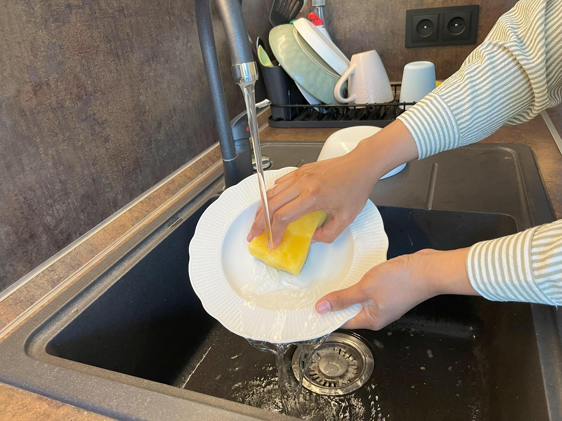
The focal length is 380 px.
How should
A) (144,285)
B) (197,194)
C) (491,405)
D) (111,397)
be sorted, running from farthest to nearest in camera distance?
(197,194)
(144,285)
(491,405)
(111,397)

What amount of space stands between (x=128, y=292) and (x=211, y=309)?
0.19 metres

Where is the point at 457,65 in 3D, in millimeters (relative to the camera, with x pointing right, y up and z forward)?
(578, 475, 1251)

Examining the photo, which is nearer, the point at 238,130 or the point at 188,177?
the point at 238,130

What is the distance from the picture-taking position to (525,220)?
2.06 ft

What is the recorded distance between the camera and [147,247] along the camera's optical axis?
0.69 metres

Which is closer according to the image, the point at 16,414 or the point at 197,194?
the point at 16,414

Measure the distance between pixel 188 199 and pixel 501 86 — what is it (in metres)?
0.61

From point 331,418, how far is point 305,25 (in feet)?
3.09

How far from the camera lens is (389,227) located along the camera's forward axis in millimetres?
753

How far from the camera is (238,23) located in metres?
0.48

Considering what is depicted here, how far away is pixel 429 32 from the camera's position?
123 cm

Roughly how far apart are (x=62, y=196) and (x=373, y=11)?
43.4 inches

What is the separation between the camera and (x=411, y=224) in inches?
28.8

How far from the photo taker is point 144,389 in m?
0.42

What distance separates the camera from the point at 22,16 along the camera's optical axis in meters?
0.58

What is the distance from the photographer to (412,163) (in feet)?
2.79

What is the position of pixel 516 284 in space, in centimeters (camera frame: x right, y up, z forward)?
(25, -8, 41)

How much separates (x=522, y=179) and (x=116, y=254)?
77 centimetres

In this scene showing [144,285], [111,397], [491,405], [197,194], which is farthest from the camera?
[197,194]

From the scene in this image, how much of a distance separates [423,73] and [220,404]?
3.08 ft

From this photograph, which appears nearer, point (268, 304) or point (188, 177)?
point (268, 304)

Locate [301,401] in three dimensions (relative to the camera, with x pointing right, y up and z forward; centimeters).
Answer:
(3, -32, 64)
